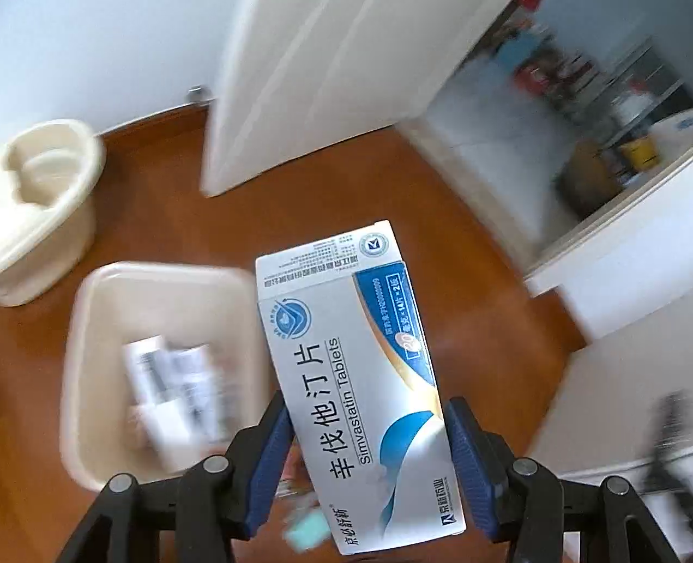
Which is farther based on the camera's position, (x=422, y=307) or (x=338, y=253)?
(x=422, y=307)

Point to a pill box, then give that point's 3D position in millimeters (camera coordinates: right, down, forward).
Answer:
[358,383], at (4, 31, 101)

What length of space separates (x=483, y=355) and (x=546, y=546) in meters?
0.86

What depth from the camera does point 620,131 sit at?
10.139 feet

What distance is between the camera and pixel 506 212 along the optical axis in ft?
4.09

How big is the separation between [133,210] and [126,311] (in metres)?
0.41

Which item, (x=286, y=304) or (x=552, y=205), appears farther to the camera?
(x=552, y=205)

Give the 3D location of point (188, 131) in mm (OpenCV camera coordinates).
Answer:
(-436, -423, 795)

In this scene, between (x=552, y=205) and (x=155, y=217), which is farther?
(x=552, y=205)

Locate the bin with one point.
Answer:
(94, 296)

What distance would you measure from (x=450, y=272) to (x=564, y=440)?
0.56 m

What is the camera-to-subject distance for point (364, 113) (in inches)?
36.64

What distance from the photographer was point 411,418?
99mm

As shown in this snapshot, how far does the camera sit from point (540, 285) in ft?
3.50

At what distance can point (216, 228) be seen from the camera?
2.292 feet

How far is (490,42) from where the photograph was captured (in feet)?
11.23

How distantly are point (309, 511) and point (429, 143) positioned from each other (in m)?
1.29

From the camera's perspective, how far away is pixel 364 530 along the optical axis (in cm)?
9.6

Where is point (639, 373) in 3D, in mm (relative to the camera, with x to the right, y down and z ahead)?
(756, 215, 601)
